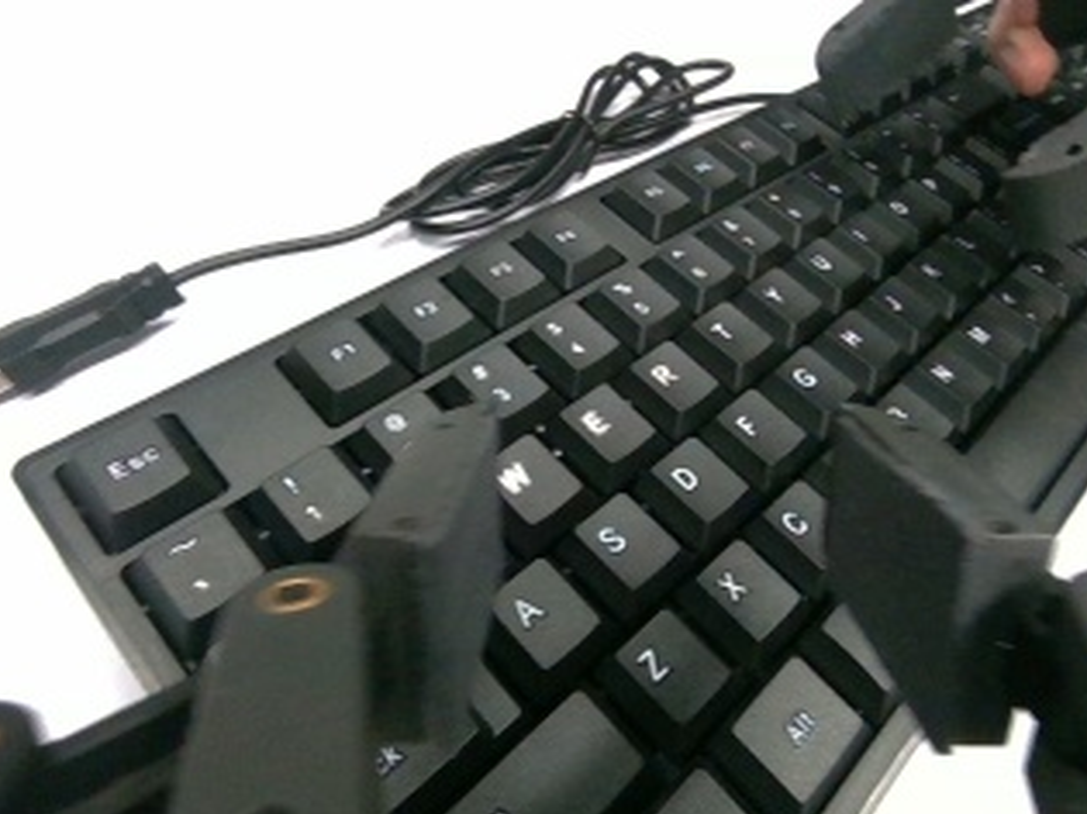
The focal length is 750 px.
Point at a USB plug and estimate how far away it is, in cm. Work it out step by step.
Position in the image: (29, 353)
Opposite edges: (39, 314), (68, 373)
Size in pixels = sqrt((68 - 39)^2 + (373 - 314)^2) = 66 px
True size: about 1.3 cm
Distance = focal length * true size / size in pixels = 750 * 1.3 / 66 = 14.8 cm
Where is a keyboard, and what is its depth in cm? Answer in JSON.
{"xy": [785, 277], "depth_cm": 17.2}
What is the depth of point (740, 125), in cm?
21.4
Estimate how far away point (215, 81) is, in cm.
21.7
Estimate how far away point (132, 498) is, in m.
0.11
